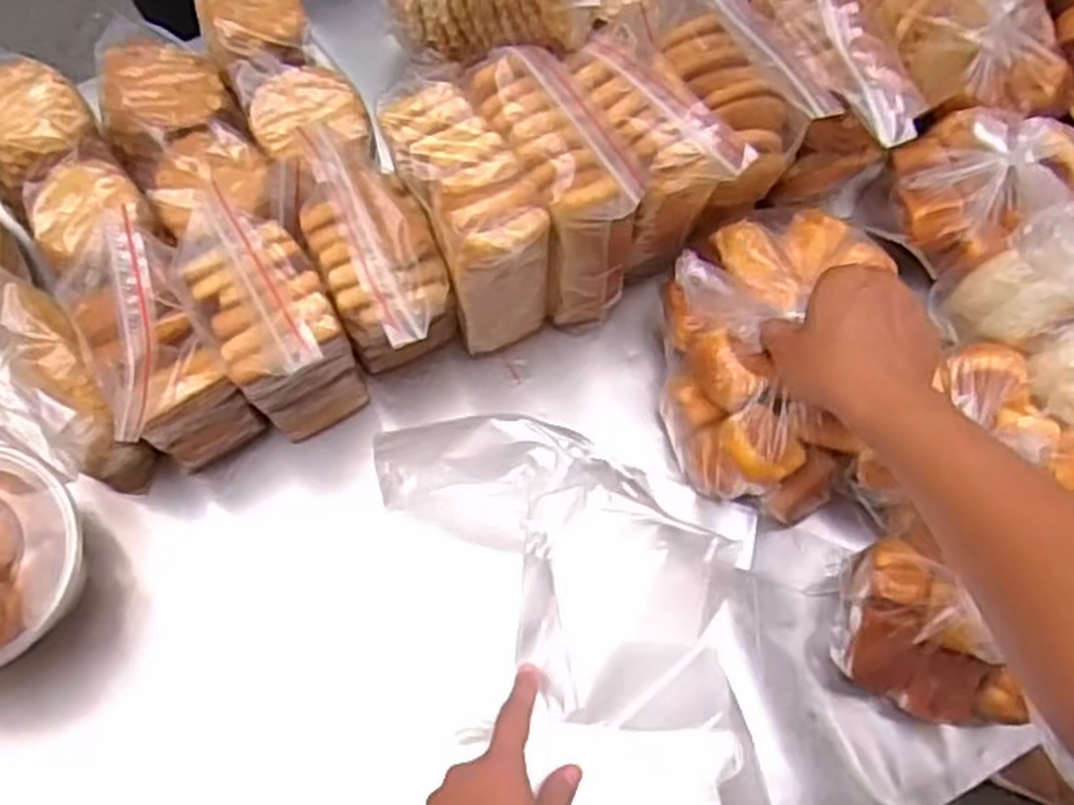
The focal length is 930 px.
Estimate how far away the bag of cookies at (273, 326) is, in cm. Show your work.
Endpoints: (208, 185), (331, 426)
True size ≈ 18.7 cm
Size in pixels = √((331 - 208)² + (426 - 185)²) = 271 px
Distance from the camera = focal length × true size / size in pixels = 930 × 18.7 / 271 = 64.2 cm
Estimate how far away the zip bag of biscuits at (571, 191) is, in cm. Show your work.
Endpoints: (502, 47), (601, 318)
True size ≈ 20.1 cm
Size in pixels = √((601 - 502)² + (318 - 47)²) = 289 px
Distance from the camera = focal length × true size / size in pixels = 930 × 20.1 / 289 = 64.7 cm
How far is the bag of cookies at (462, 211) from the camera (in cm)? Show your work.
Endpoints: (418, 76), (525, 337)
True size ≈ 19.6 cm
Size in pixels = √((525 - 418)² + (337 - 76)²) = 282 px
Distance from the camera = focal length × true size / size in pixels = 930 × 19.6 / 282 = 64.6 cm
